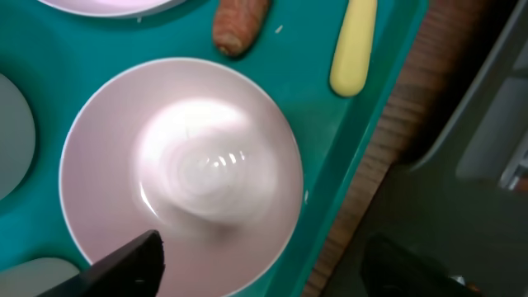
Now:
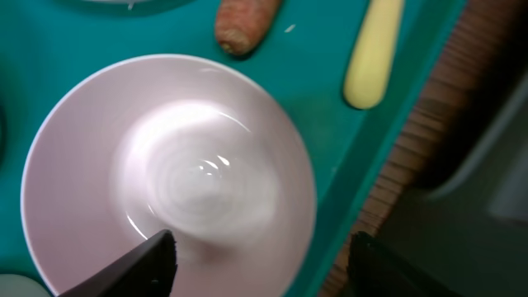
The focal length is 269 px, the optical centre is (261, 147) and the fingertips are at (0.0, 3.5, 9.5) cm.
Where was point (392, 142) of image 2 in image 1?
[374, 124]
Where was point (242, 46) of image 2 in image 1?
[236, 48]
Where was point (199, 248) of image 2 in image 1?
[208, 228]
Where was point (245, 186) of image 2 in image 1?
[247, 174]
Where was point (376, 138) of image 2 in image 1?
[361, 122]
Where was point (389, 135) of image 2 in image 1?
[372, 118]
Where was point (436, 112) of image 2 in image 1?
[417, 96]
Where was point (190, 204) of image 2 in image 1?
[201, 192]
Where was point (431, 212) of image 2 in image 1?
[408, 182]
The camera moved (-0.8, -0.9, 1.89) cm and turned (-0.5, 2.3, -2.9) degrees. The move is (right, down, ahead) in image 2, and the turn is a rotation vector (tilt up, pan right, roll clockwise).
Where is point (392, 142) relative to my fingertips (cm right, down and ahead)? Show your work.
Same point in image 1: (374, 124)
Lens distortion: small
Corrected for the turn = (374, 124) rotated by (0.5, -2.3, 2.9) degrees = (363, 127)
Parallax in x = 363 - 392 = -29 px
Pixels from centre = 363 - 261 = 102 px
Depth = (focal length · move right - pixels from centre · move ahead) / parallax = (269 · (-0.8) - 102 · 1.89) / (-29) = (-215.2 - 192.78) / (-29) = -407.98 / (-29) = 14.1 cm
Right of the camera = (x - centre x) · depth / focal length = (392 - 261) · 14.1 / 269 = 6.9 cm
Down from the camera = (y - centre y) · depth / focal length = (142 - 147) · 14.1 / 269 = -0.3 cm
From the fingertips = (right, down, depth) - fingertips = (6.9, -0.3, 14.1) - (0.0, 3.5, 9.5) = (6.9, -3.8, 4.6) cm
Between the fingers? no
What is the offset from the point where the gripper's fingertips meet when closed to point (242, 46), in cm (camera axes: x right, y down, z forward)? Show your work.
Same point in image 1: (236, 48)
Lens distortion: small
Corrected for the turn = (236, 48) rotated by (0.5, -2.3, 2.9) degrees = (230, 43)
Parallax in x = 230 - 242 = -12 px
Pixels from centre = 230 - 261 = -31 px
Depth = (focal length · move right - pixels from centre · move ahead) / parallax = (269 · (-0.8) - (-31) · 1.89) / (-12) = (-215.2 - (-58.59)) / (-12) = -156.61 / (-12) = 13.1 cm
Right of the camera = (x - centre x) · depth / focal length = (242 - 261) · 13.1 / 269 = -0.9 cm
Down from the camera = (y - centre y) · depth / focal length = (46 - 147) · 13.1 / 269 = -4.9 cm
From the fingertips = (right, down, depth) - fingertips = (-0.9, -4.9, 13.1) - (0.0, 3.5, 9.5) = (-0.9, -8.4, 3.6) cm
Between the fingers? no
